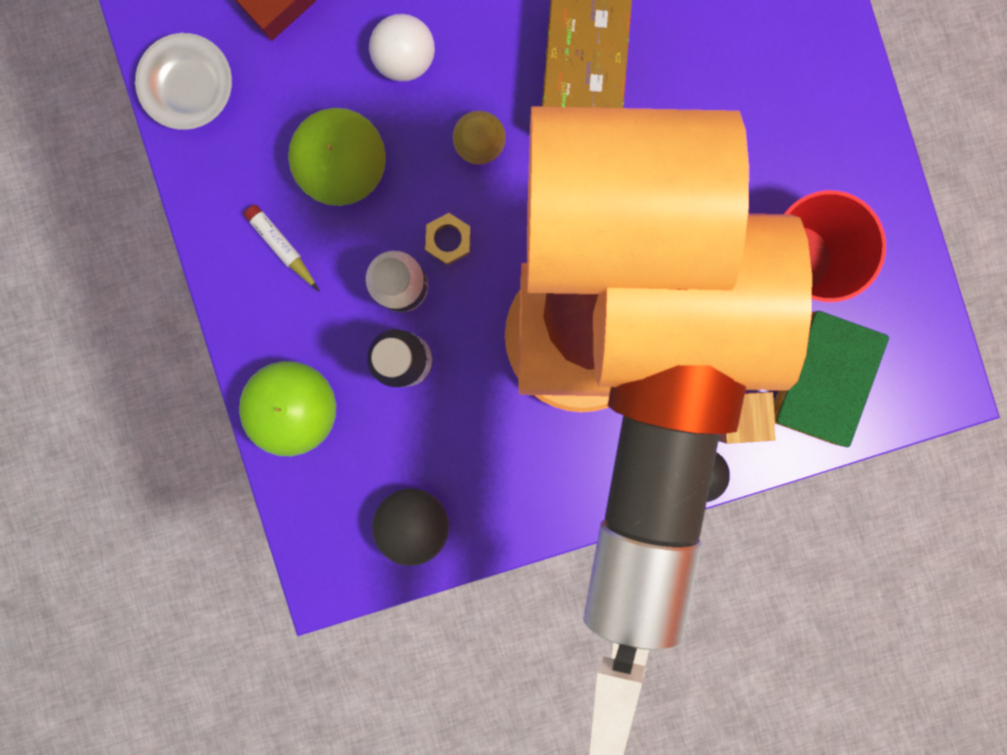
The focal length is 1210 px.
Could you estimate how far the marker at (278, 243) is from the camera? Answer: 1.067 metres.
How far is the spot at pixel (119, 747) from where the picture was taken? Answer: 2.027 metres.
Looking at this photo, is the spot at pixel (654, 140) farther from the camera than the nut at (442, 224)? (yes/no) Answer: No.
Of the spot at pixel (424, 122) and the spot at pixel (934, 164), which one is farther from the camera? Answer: The spot at pixel (934, 164).
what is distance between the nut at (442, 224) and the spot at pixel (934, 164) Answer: 1.258 metres.
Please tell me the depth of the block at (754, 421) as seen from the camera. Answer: 1.041 metres.
